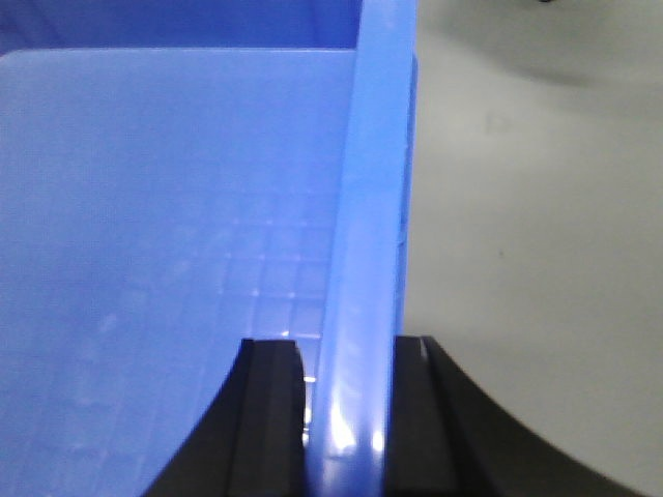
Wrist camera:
**Question:** Camera distance of the point at [422, 431]?
**Answer:** 8.6 centimeters.

**Question:** does the blue bin near [155, 207] exceed 10 centimeters in distance from the camera
**Answer:** Yes.

**Question:** Which of the point at [133, 375] or the point at [95, 42] is the shorter distance from the camera?
**Answer:** The point at [133, 375].

